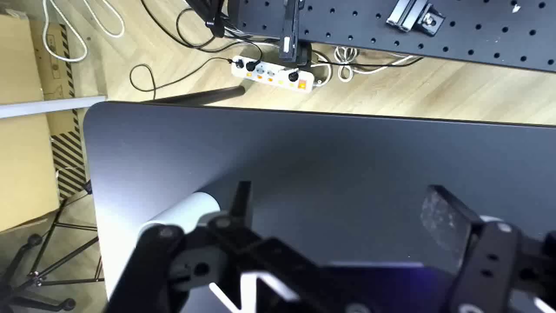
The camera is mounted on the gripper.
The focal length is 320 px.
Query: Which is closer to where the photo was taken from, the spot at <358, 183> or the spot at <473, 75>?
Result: The spot at <358, 183>
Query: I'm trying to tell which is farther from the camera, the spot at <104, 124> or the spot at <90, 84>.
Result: The spot at <90, 84>
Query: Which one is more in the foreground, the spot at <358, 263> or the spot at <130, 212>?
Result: The spot at <358, 263>
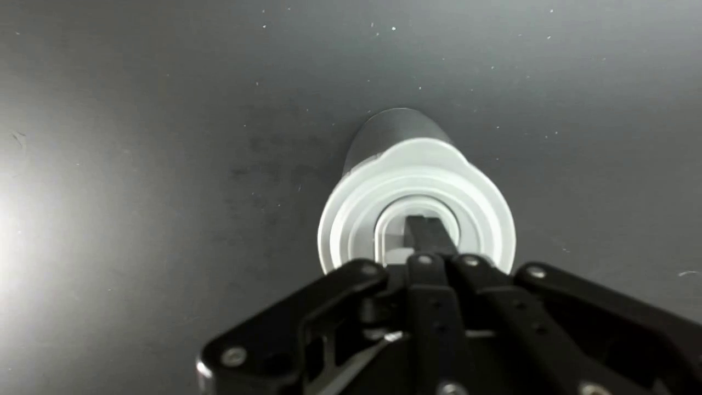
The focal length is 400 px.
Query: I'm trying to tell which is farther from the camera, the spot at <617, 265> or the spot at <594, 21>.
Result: The spot at <617, 265>
